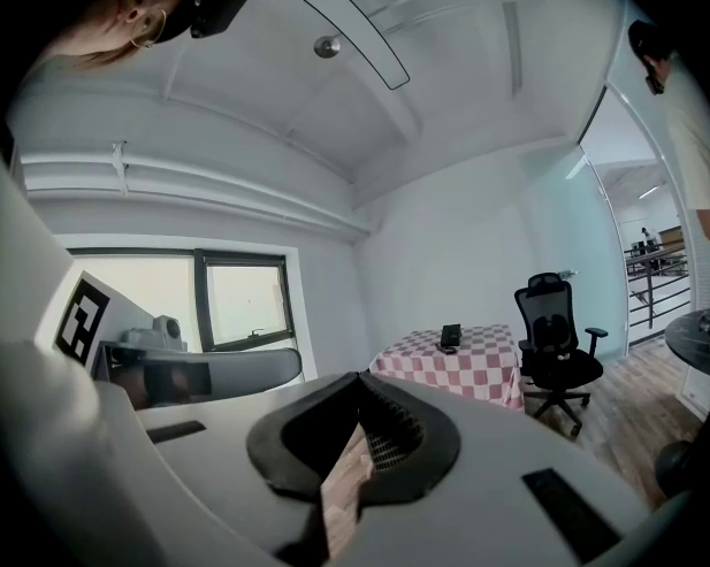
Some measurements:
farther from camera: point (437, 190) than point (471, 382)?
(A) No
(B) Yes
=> B
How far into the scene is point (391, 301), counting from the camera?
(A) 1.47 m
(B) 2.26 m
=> B
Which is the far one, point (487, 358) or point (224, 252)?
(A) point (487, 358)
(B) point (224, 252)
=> B
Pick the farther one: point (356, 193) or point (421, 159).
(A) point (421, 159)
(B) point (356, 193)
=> B
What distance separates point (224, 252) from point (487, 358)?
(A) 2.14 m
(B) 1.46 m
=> A
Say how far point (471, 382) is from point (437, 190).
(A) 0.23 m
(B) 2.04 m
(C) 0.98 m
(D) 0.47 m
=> B
